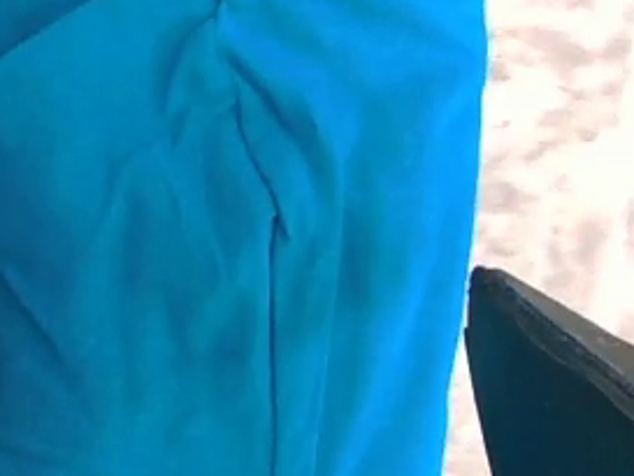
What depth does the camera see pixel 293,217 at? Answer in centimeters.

17.9 centimeters

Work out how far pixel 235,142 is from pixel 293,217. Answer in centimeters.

2.0 centimeters

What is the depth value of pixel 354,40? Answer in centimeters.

18.3 centimeters

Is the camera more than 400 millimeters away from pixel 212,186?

no

